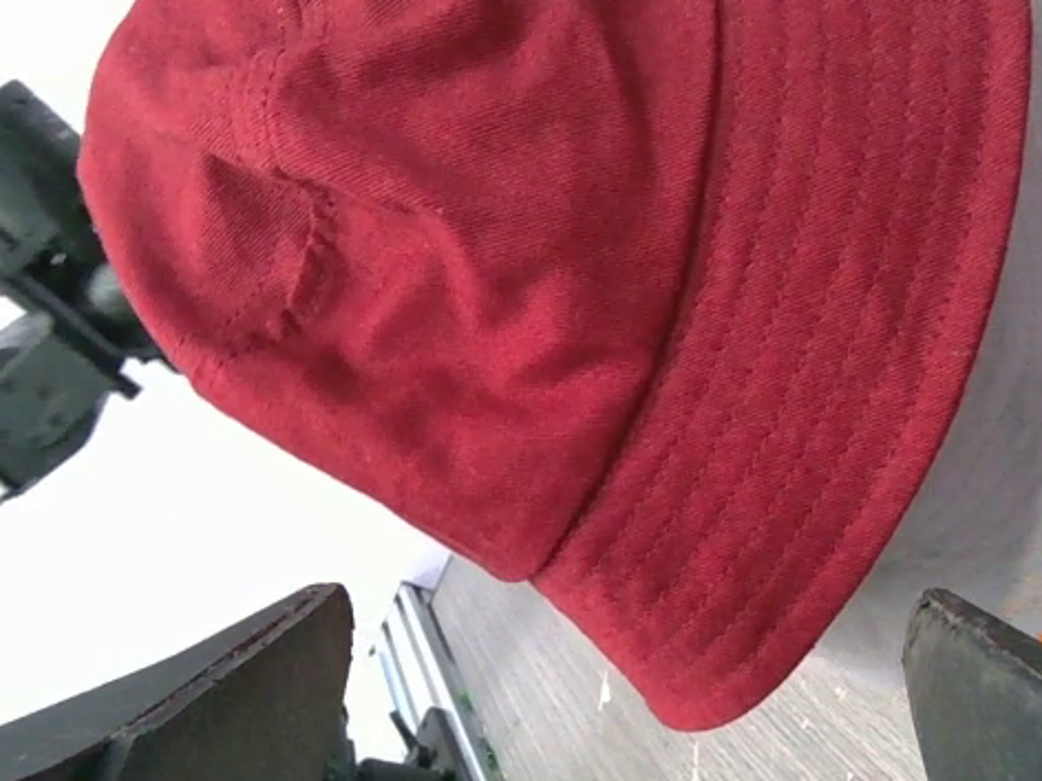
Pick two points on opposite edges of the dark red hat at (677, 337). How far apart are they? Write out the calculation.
True span ≈ 15.9 cm
Edges: (155, 337), (979, 337)
Span in the image = 979 - 155 = 824 px
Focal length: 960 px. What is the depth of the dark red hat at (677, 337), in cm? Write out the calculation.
Distance from the camera = focal length × true span / span in the image = 960 × 15.9 / 824 = 18.5 cm
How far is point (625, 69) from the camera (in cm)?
17.2
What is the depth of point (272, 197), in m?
0.187
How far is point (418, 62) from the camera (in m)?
0.171
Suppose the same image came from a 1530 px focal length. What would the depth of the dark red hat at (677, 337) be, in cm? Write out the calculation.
Distance from the camera = focal length × true span / span in the image = 1530 × 15.9 / 824 = 29.5 cm
